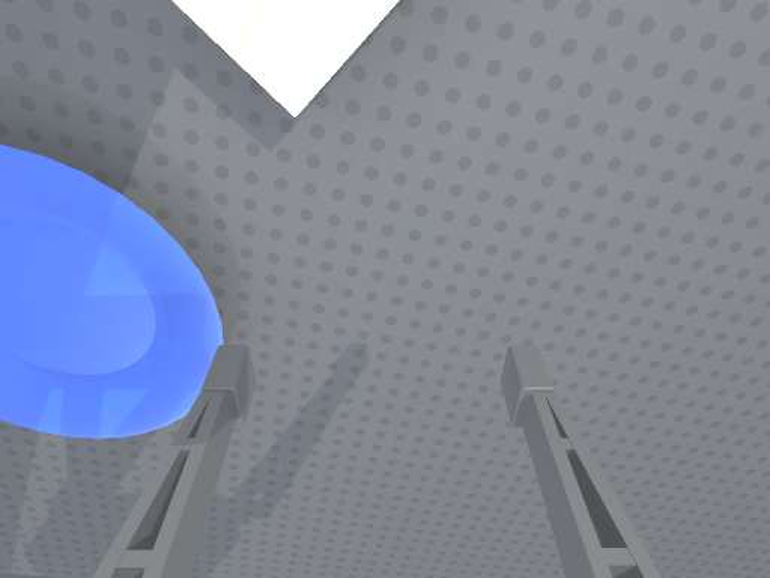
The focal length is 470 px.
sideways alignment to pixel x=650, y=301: right: 12.0 cm
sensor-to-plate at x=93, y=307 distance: 20.6 cm
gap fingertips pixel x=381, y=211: 8.1 cm
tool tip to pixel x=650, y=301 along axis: 7.8 cm
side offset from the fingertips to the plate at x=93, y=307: left: 12.4 cm
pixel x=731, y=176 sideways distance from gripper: right: 13.4 cm
